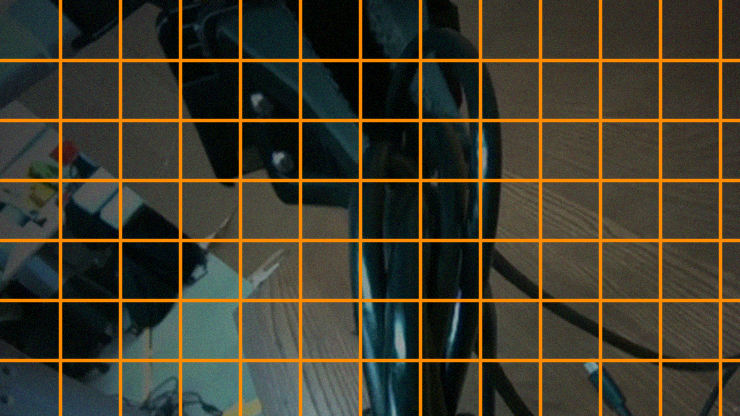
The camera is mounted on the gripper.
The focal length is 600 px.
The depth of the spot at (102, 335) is 3786 millimeters.
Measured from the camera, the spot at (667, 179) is 542 millimeters away.
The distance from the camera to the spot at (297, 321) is 839 millimeters.
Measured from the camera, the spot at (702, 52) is 624 millimeters away.
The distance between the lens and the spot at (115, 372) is 3497 millimeters.
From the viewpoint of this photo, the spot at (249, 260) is 984 millimeters away.
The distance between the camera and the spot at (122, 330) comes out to 3813 millimeters.
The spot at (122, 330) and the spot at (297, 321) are 3339 millimeters apart.
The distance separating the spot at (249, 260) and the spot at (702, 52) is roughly 710 millimeters.
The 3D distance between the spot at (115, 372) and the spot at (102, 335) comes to 376 millimeters.
